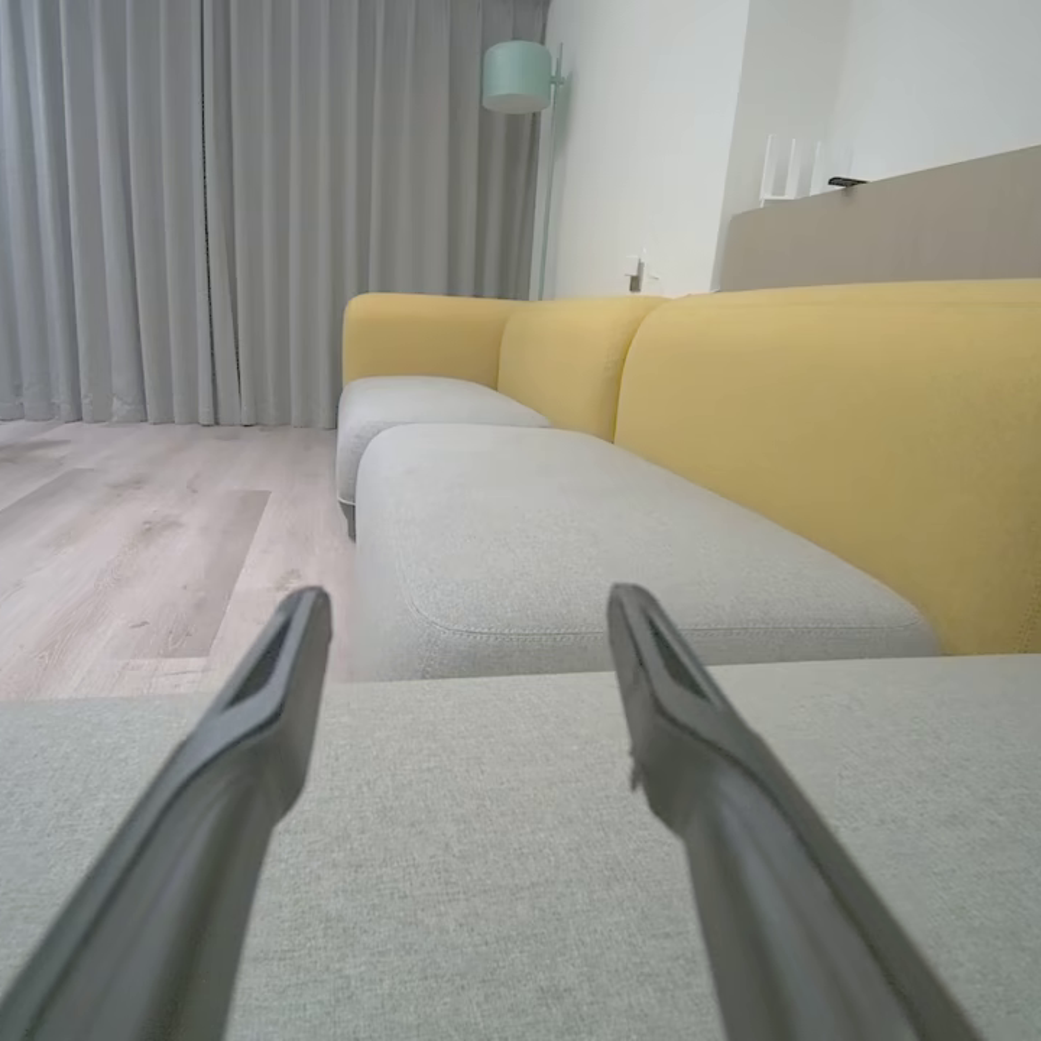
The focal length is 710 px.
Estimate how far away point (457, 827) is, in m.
0.304
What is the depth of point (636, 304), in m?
1.723
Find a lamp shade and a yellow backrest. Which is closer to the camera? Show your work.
Lamp shade: pixel (518, 62), depth ≈ 278.9 cm
Yellow backrest: pixel (1020, 438), depth ≈ 67.7 cm
Comparison: 67.7 < 278.9
Closer to the camera: yellow backrest
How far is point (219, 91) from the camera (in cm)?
310.0
